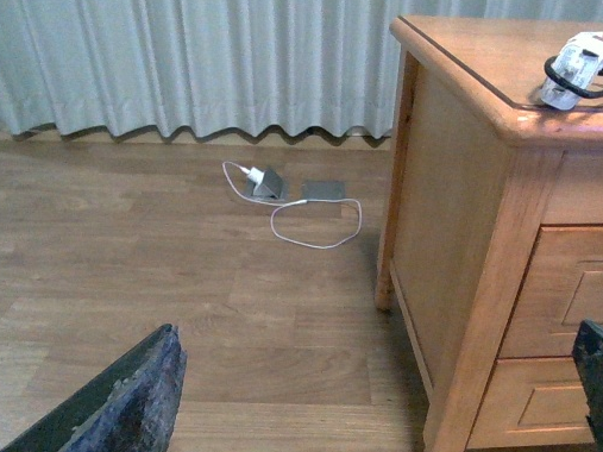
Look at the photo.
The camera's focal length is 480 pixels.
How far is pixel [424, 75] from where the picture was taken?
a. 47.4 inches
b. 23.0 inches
b.

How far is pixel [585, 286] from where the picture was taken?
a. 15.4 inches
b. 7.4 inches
a.

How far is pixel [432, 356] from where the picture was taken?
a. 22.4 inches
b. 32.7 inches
a.

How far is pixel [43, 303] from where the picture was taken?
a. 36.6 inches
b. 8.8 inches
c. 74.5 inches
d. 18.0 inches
a.

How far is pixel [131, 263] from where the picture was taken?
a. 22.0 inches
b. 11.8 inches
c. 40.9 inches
c.

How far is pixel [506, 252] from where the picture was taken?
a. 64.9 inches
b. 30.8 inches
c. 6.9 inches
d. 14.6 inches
d.

